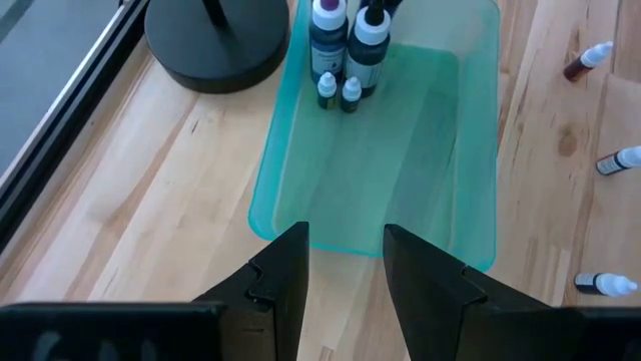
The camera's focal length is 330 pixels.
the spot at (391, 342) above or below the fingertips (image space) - below
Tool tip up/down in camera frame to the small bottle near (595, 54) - up
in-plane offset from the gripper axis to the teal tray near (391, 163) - 58 millimeters to the right, 37 millimeters down
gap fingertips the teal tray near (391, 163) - 228 millimeters
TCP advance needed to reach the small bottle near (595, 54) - 248 millimeters
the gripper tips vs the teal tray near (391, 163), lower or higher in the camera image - lower
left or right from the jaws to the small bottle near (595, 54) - right
